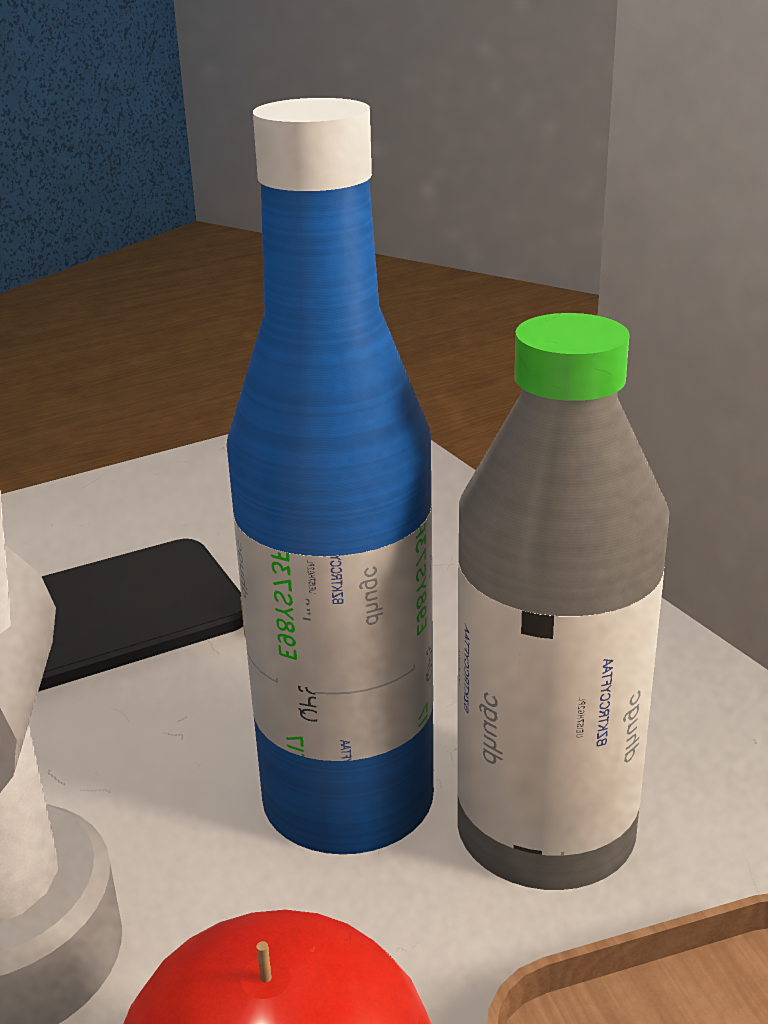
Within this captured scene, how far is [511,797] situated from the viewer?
0.369 meters

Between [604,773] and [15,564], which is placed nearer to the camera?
[15,564]

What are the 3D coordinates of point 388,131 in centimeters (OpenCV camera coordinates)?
(1.3, -109.3, 348.7)

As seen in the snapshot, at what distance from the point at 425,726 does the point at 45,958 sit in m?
0.134

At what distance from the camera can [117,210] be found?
3758mm

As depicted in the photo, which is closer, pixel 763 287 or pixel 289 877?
pixel 289 877

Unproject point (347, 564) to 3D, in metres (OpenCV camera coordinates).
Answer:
(-0.010, 0.015, 0.344)

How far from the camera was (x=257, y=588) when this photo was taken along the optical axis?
0.359 metres

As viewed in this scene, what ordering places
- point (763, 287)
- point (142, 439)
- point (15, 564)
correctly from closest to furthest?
1. point (15, 564)
2. point (763, 287)
3. point (142, 439)

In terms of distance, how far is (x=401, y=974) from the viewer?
0.947 ft

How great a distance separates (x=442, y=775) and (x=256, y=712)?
7.8 cm

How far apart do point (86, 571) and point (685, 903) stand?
0.295 m

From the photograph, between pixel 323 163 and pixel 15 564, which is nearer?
pixel 323 163

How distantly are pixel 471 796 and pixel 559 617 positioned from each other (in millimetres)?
83

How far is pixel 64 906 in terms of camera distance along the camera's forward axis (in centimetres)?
33.7

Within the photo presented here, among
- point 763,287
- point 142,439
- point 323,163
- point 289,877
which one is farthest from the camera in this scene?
point 142,439

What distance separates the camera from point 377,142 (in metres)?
3.524

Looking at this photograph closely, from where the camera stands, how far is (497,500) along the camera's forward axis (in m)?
0.332

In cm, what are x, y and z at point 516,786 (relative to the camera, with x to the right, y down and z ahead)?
(4.0, 8.3, 36.6)

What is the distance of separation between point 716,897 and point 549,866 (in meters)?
0.053

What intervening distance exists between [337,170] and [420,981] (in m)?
0.229

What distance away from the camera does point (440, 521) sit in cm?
58.8

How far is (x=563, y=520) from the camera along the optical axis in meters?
0.323
